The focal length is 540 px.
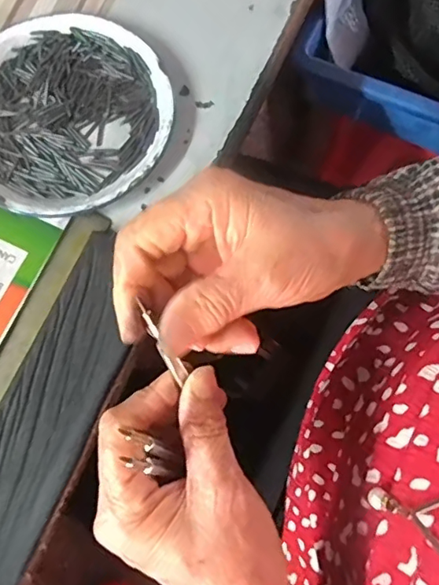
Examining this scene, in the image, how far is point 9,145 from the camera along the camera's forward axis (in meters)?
0.329

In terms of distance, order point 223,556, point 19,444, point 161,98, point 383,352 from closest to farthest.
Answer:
point 223,556 < point 19,444 < point 161,98 < point 383,352

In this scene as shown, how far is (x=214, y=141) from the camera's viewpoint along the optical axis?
0.334 metres

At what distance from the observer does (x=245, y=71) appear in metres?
0.343

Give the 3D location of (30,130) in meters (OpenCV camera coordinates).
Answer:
(-0.117, -0.101, 0.329)

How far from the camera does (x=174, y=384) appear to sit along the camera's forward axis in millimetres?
253

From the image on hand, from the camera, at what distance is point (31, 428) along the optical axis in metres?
0.293

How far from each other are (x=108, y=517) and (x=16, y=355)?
0.385 ft

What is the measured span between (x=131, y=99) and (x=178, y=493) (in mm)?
233

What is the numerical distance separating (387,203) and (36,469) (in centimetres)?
22.6

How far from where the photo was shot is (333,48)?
493 millimetres

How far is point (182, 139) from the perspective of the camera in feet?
1.097

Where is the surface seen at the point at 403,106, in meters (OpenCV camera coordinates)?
(0.154, -0.155, 0.436)

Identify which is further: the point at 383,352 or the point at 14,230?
the point at 383,352

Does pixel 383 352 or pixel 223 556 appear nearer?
pixel 223 556

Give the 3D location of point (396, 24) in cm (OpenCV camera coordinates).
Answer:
(16.4, -24.8, 48.0)

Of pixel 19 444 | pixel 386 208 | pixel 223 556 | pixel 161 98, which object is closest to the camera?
pixel 223 556

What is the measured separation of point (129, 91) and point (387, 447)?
0.259m

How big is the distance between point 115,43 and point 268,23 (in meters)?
0.102

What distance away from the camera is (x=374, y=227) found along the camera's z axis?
252 millimetres

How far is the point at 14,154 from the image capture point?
1.073 ft

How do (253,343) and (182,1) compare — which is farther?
(182,1)

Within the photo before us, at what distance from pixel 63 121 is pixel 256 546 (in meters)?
0.260
